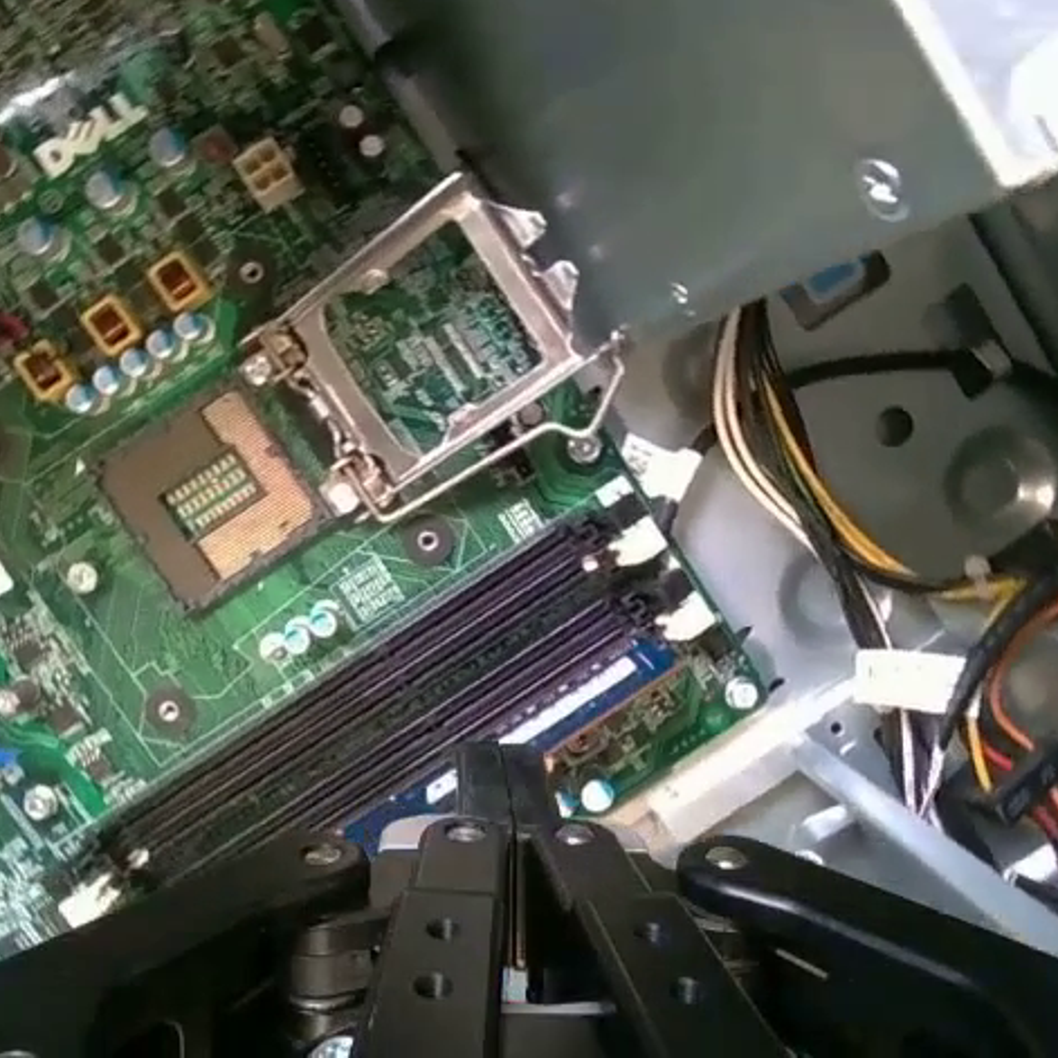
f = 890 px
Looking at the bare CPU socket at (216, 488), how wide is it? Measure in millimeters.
40
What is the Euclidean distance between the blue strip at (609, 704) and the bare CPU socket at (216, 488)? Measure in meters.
0.10
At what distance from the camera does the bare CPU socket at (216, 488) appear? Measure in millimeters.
208
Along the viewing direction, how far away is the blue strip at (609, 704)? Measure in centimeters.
18
